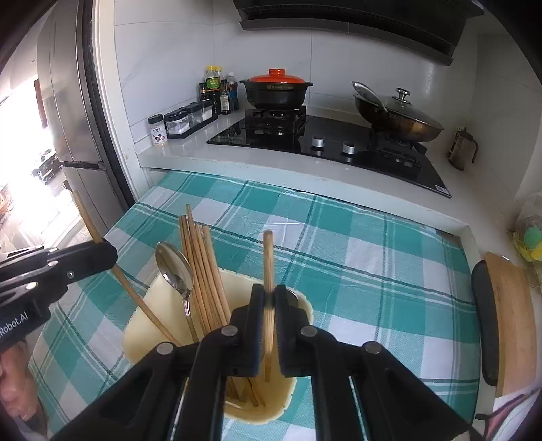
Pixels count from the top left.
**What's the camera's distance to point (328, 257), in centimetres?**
approximately 35.7 cm

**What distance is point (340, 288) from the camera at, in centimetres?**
approximately 31.5 cm

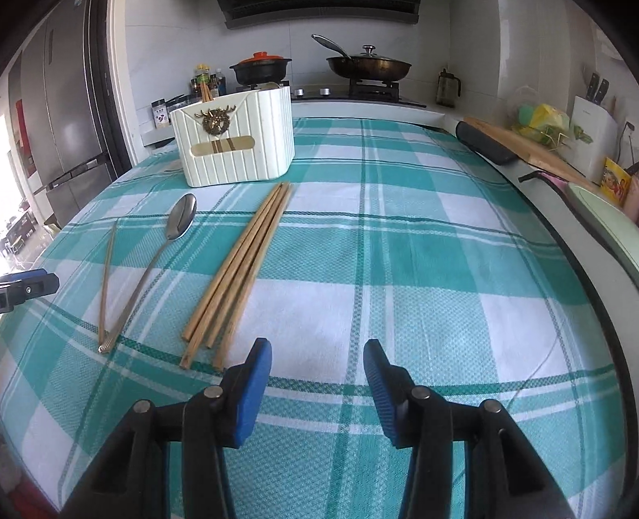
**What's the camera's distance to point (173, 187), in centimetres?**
approximately 34.1 cm

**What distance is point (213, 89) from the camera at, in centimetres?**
approximately 92.4 cm

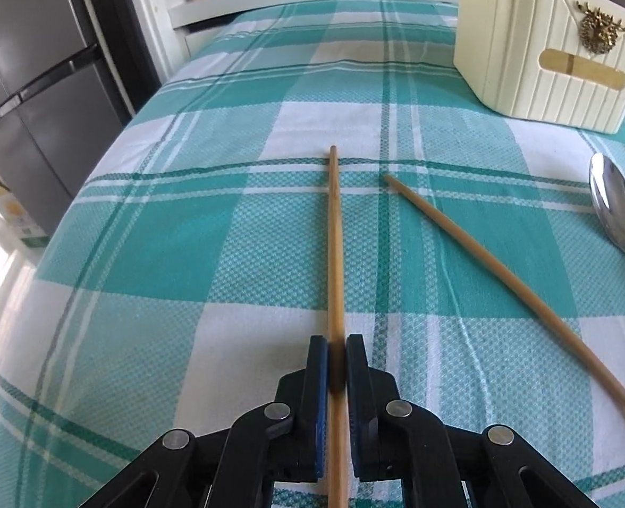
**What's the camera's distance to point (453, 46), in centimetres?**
approximately 30.3 cm

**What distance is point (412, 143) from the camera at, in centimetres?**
approximately 19.4 cm

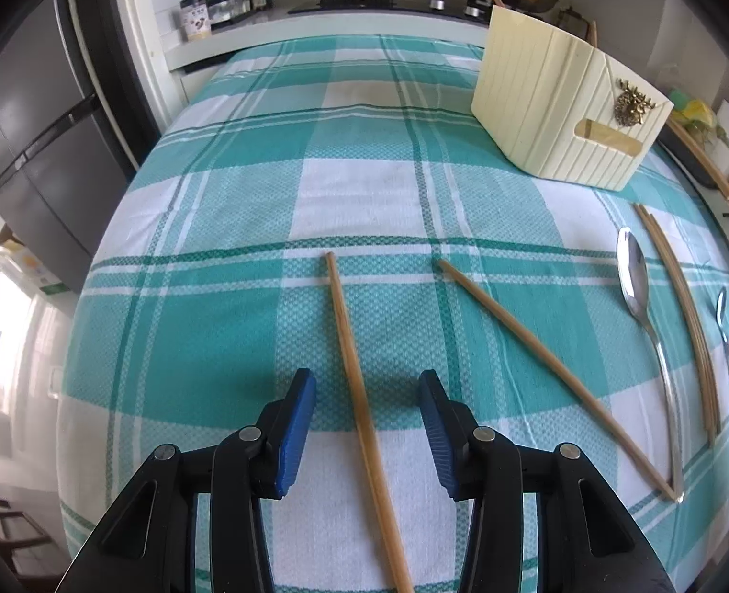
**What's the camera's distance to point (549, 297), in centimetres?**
approximately 14.3 cm

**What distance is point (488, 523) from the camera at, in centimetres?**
approximately 4.5 cm

